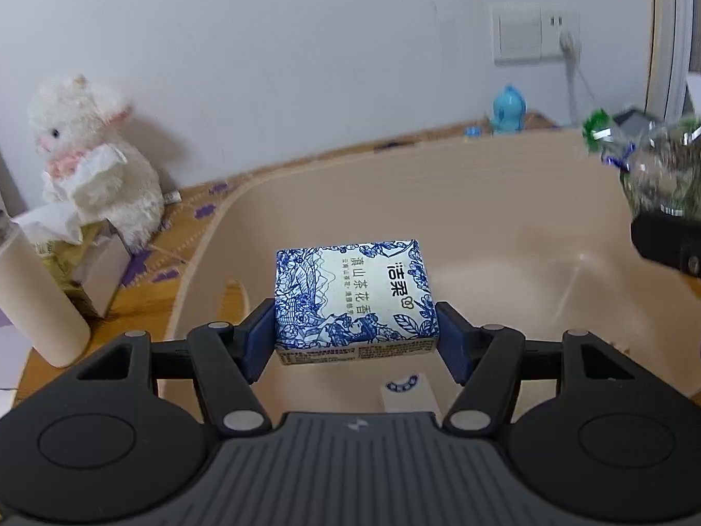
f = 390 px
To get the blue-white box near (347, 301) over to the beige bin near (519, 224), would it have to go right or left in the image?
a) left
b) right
b
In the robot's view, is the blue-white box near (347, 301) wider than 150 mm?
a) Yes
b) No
b
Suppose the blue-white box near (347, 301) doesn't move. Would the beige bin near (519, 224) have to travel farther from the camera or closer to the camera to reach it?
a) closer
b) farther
a
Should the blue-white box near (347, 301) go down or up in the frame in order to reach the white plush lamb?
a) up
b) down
a
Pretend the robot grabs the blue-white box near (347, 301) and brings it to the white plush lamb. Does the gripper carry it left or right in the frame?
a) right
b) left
b
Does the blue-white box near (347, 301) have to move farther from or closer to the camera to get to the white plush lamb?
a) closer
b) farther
b
